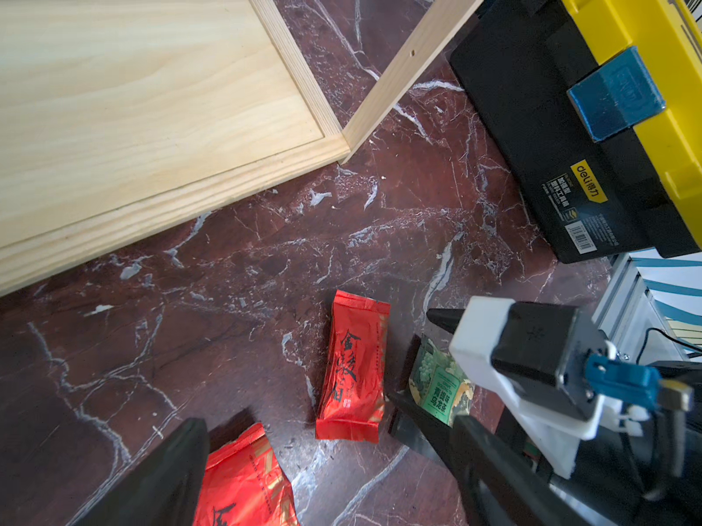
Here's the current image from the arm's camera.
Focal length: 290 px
Question: What's the distance to the point at (x=419, y=80) from the camera position? Roughly is fine.
Answer: about 396 millimeters

Question: Estimate the camera's range to the point at (x=3, y=251). Roughly is fine.
Answer: about 139 millimeters

Question: Are the camera and the point at (x=227, y=83) separated by more than 500 millimeters? True or false?
Answer: false

Question: From the camera's point of view, which is nearer: the point at (x=431, y=126) or the point at (x=222, y=307)?
Answer: the point at (x=222, y=307)

Question: which is deeper the point at (x=266, y=275) or the point at (x=411, y=339)
Answer: the point at (x=411, y=339)

